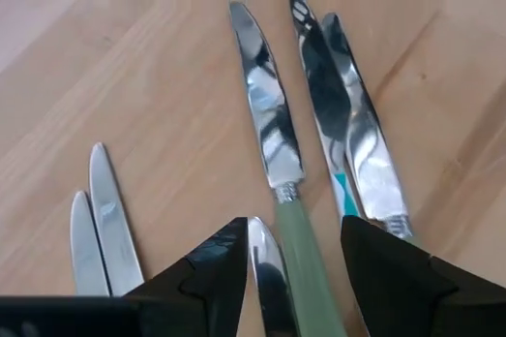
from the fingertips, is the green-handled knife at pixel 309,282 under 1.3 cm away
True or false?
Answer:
false
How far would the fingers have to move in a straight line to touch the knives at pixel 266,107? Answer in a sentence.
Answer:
The distance separating the knives at pixel 266,107 from the fingertips is 72 mm.
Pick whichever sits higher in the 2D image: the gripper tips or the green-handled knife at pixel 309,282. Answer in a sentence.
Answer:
In the 2D image, the gripper tips appear higher than the green-handled knife at pixel 309,282.
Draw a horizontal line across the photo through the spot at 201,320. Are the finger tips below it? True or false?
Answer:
False.
